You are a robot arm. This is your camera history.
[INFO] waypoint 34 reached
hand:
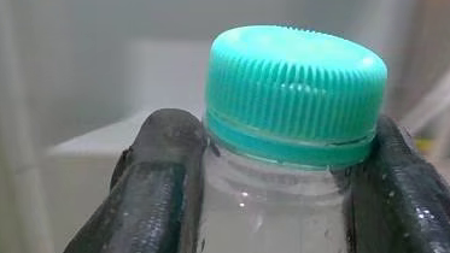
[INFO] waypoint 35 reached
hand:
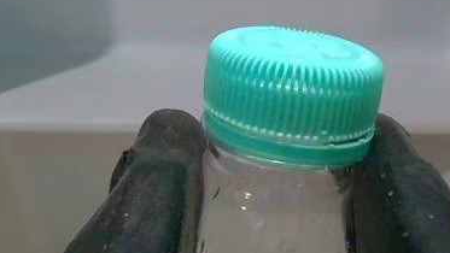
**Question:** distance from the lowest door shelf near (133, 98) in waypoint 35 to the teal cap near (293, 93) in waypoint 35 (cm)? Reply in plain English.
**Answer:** The distance from the lowest door shelf near (133, 98) in waypoint 35 to the teal cap near (293, 93) in waypoint 35 is 19.1 cm.

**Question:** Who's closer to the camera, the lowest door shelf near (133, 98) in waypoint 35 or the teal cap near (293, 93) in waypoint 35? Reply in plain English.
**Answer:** For the lowest door shelf near (133, 98) in waypoint 35 versus the teal cap near (293, 93) in waypoint 35, closer to the camera is the teal cap.

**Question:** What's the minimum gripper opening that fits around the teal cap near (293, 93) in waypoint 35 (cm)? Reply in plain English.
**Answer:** The width of the teal cap near (293, 93) in waypoint 35 is 2.9 cm.

